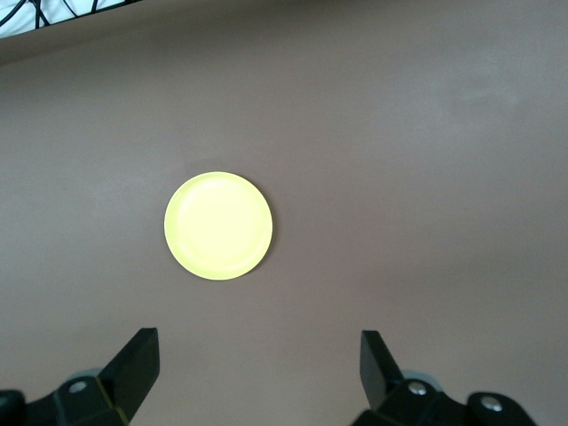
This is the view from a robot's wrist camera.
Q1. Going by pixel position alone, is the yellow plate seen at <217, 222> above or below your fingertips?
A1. above

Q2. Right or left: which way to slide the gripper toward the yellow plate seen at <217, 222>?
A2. left

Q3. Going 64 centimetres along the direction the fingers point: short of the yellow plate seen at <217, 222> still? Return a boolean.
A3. false

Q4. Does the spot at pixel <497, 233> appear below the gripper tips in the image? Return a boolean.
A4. false

